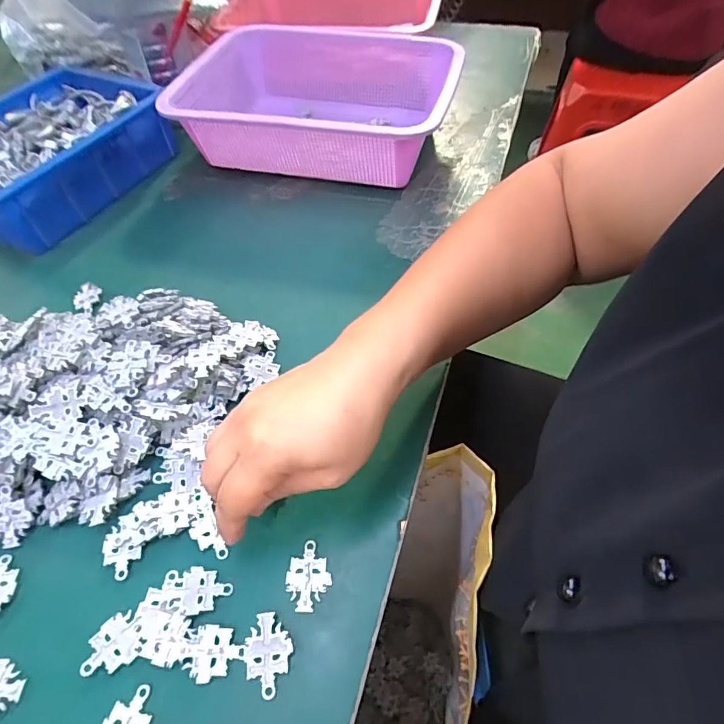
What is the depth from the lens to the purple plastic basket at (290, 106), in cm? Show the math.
Edge pixels: (164, 89), (442, 122)
Actual size across the line of sight ≈ 32.3 cm
Size in the image = √((442 - 164)² + (122 - 89)²) = 280 px
Focal length ≈ 460 px
Depth = focal length · actual size / size in the image = 460 · 32.3 / 280 = 53.1 cm
